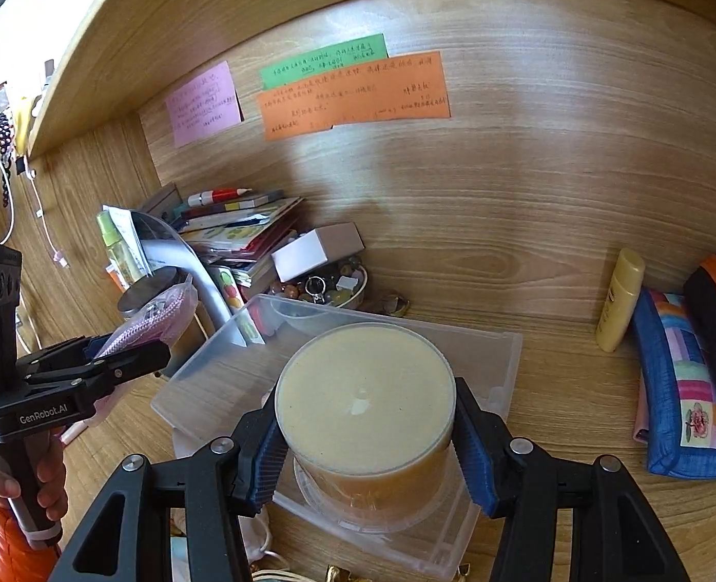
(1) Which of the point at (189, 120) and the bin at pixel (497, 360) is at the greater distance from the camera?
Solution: point at (189, 120)
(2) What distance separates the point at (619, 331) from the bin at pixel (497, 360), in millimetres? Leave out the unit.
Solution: 143
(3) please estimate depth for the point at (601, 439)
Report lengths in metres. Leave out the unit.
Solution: 0.178
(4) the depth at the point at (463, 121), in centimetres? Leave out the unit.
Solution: 24.0
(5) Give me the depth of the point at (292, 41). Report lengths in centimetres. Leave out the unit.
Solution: 24.4
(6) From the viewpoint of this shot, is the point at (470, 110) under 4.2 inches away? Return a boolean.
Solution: false
